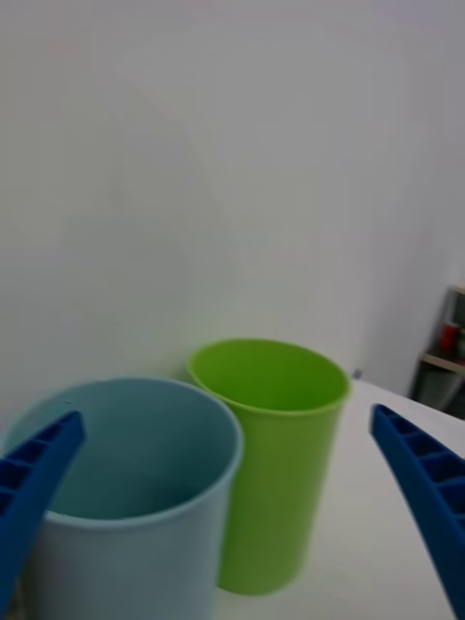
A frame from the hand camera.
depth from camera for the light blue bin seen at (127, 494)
14.1 inches
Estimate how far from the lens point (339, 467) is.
23.4 inches
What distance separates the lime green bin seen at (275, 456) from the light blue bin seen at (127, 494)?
5.8 inches
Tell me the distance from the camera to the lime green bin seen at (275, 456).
13.1 inches
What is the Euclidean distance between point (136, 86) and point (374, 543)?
21.9 inches
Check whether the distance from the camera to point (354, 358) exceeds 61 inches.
No
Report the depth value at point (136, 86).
12.0 inches
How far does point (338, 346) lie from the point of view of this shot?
31.1 inches
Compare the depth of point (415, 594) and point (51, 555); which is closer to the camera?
Point (51, 555)
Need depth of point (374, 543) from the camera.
18.3 inches
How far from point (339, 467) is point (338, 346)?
10.5 inches
